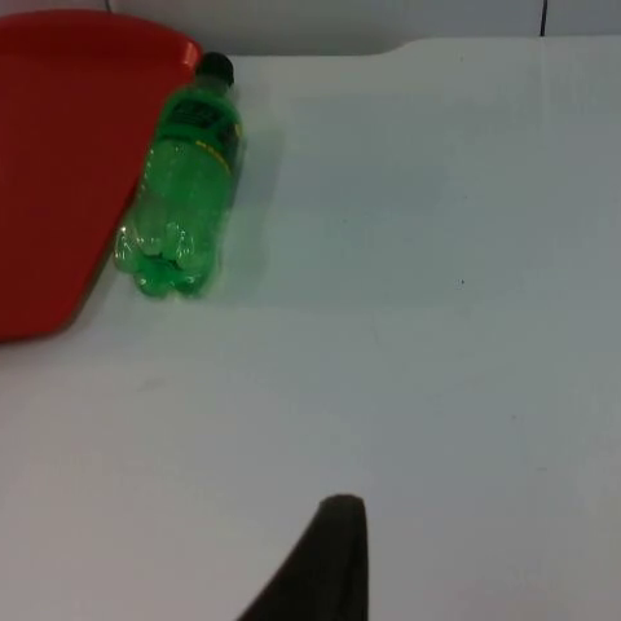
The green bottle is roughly 63 mm across.
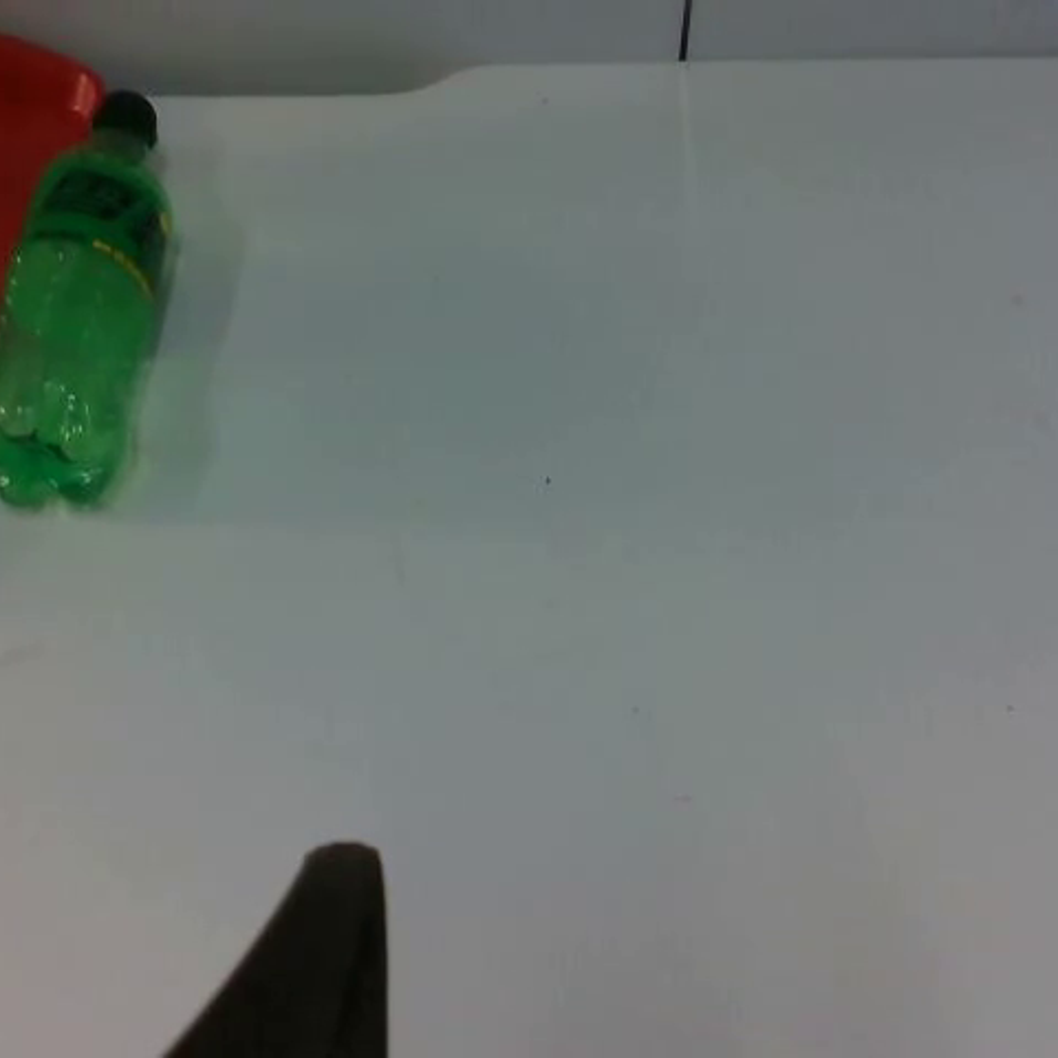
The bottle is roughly 60 mm across.
